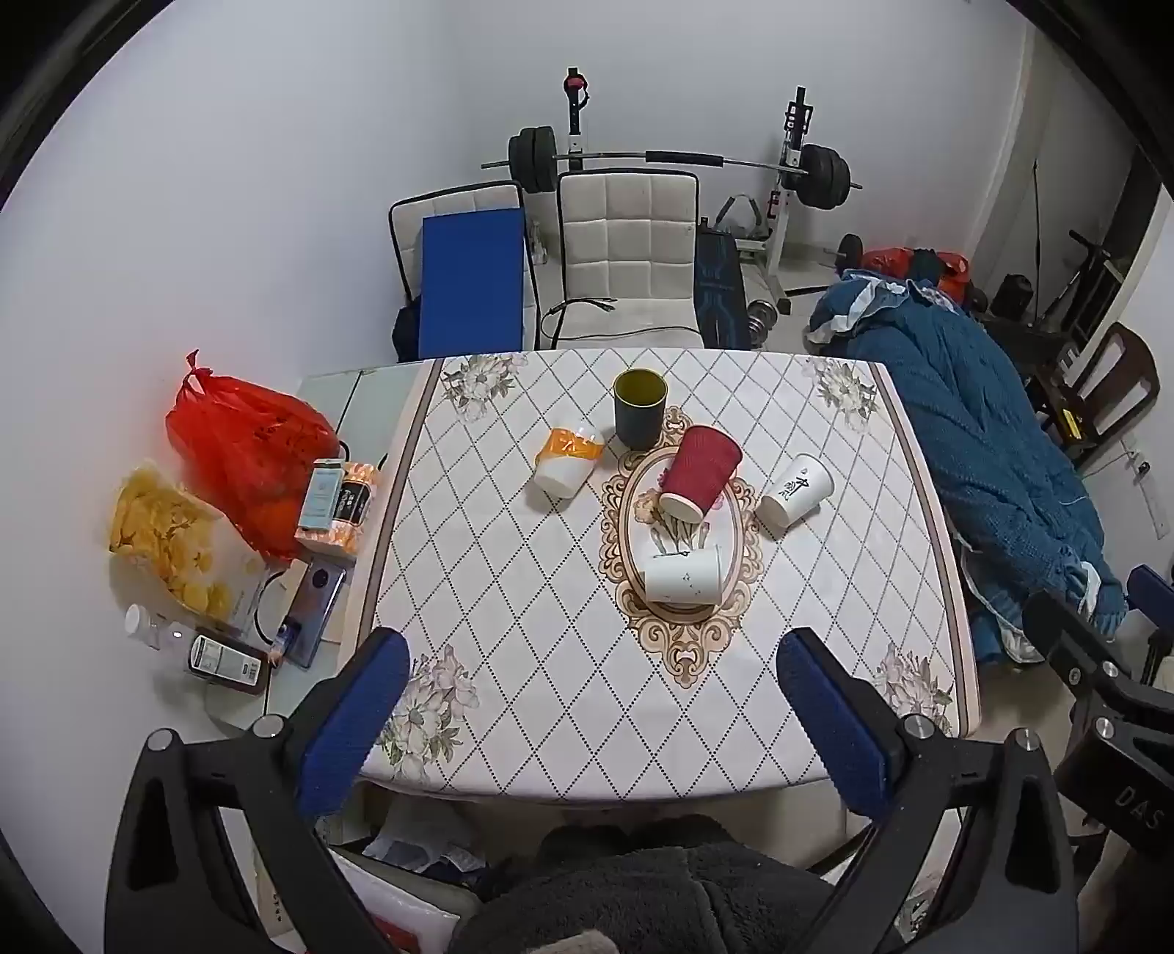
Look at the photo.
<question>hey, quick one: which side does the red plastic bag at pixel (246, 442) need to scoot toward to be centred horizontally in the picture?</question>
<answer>right</answer>
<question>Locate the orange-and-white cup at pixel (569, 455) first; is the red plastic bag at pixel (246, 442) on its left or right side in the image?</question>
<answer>left</answer>
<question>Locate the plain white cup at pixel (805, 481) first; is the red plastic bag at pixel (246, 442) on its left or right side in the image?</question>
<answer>left</answer>
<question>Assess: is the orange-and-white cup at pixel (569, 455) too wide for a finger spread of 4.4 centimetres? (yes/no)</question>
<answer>yes</answer>
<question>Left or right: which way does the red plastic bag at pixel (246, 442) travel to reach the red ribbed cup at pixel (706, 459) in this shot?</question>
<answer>right</answer>
